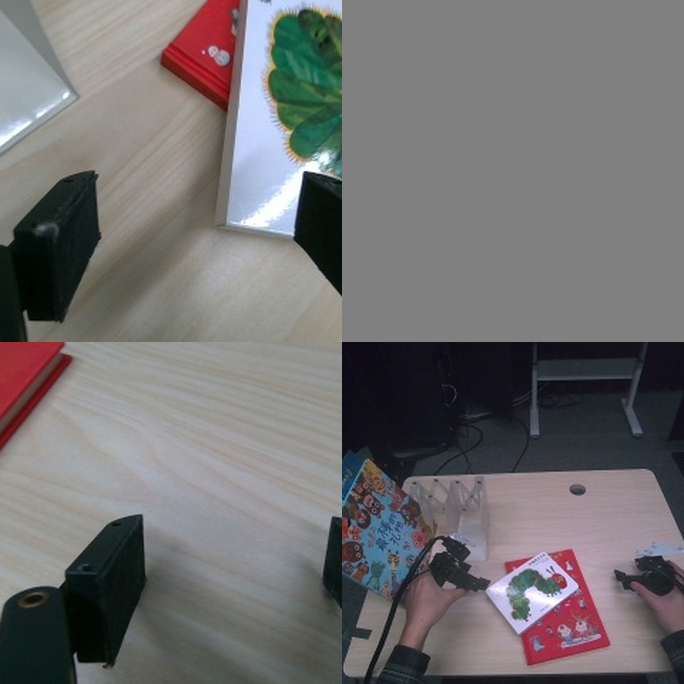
> Estimate the distance from the camera to pixel (39,644). Measure in m. Just the number.
0.052
> Judging from the image, how far is pixel (121,429) from pixel (327,523), in m? Just the number.
0.096
> How far into the scene is pixel (322,371), counting from the camera, in m? Just the number.
0.153
> For this image, determine the depth of pixel (244,513). Measure in m. Just the number.
0.117
> Using depth, how far is pixel (252,500) from pixel (39,644), in m? Just the number.
0.090
> Who's farther from the camera here, pixel (327,523) or pixel (121,429)?
pixel (121,429)
> Measure pixel (322,371) to pixel (236,463), straight line. Measure in m. Just the number.
0.078
